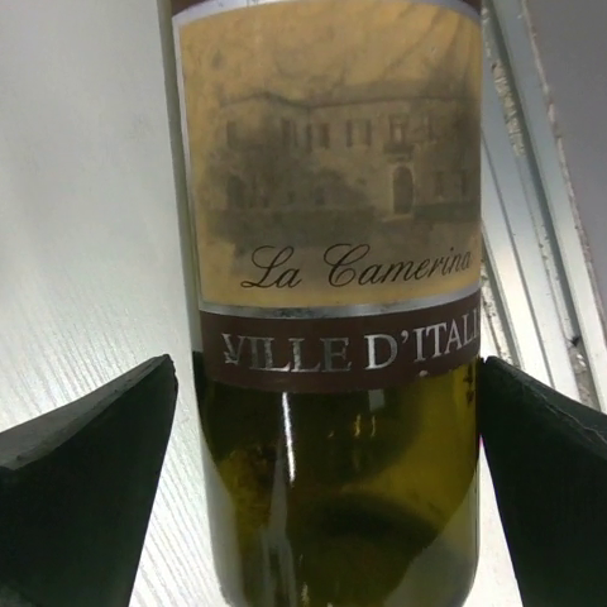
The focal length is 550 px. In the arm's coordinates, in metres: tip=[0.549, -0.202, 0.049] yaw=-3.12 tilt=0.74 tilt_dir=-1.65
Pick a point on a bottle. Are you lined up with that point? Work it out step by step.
Bottle: pixel (329, 85)
Spot straight below the gripper: (322, 366)
Offset right in the image: about -0.003 m
Offset up in the image: about 0.061 m
Image right, in the arm's axes = (cos(yaw), sin(yaw)) = (cos(-3.12), sin(-3.12)) = (-1.000, -0.022)
Image up, in the arm's axes = (-sin(yaw), cos(yaw)) = (0.022, -1.000)
Move = offset right * image right + offset up * image up = -0.003 * (-1.000, -0.022) + 0.061 * (0.022, -1.000) = (0.004, -0.061) m
Target = tip + move = (0.549, -0.202) + (0.004, -0.061) = (0.553, -0.263) m
Length of the move = sqrt(0.004^2 + (-0.061)^2) = 0.061 m
Lined up (within 0.02 m)? 0.061 >= 0.02, so no
